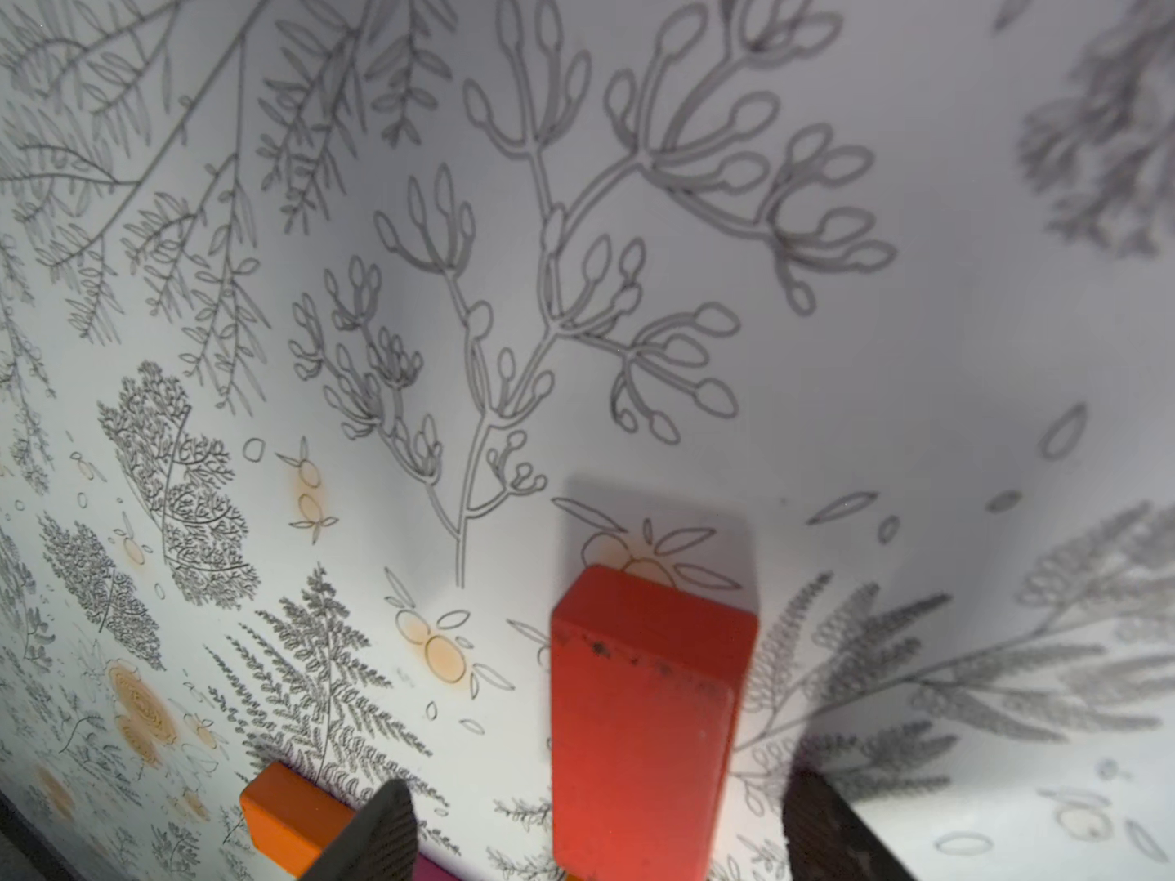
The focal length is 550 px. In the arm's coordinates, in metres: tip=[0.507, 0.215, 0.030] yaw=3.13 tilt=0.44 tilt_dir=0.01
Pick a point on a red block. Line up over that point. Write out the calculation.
Red block: at (645, 738)
Spot straight below the gripper: (600, 806)
Offset right in the image ≈ 0.008 m
Offset up in the image ≈ 0.019 m
Image right, in the arm's axes = (cos(yaw), sin(yaw)) = (cos(3.13), sin(3.13)) = (-1.000, 0.012)
Image up, in the arm's axes = (-sin(yaw), cos(yaw)) = (-0.012, -1.000)
Move = offset right × image right + offset up × image up = 0.008 × (-1.000, 0.012) + 0.019 × (-0.012, -1.000) = (-0.008, -0.019) m
Target = tip + move = (0.507, 0.215) + (-0.008, -0.019) = (0.499, 0.196) m
Distance to move = √((-0.008)² + (-0.019)²) = 0.021 m
Already lined up (within 0.02 m)? 0.021 ≥ 0.02, so no
